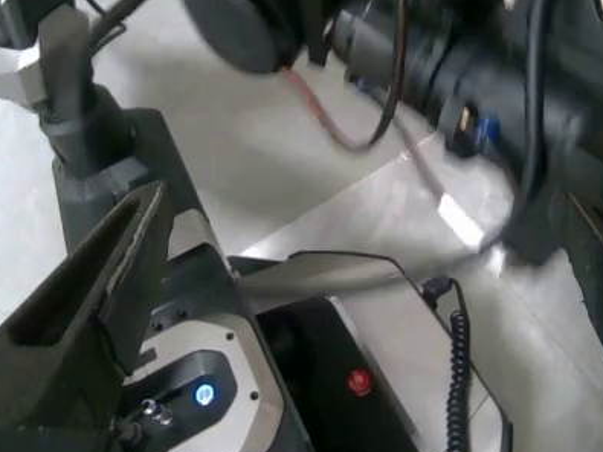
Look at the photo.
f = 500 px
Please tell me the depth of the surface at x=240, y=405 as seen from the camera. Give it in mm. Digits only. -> 376
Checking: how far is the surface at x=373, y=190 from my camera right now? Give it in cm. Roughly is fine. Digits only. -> 101
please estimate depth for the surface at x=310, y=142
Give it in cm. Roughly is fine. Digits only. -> 93
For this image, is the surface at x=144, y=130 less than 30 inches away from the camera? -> yes
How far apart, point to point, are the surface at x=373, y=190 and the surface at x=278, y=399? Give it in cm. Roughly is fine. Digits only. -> 68
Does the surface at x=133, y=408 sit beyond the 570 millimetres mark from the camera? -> no
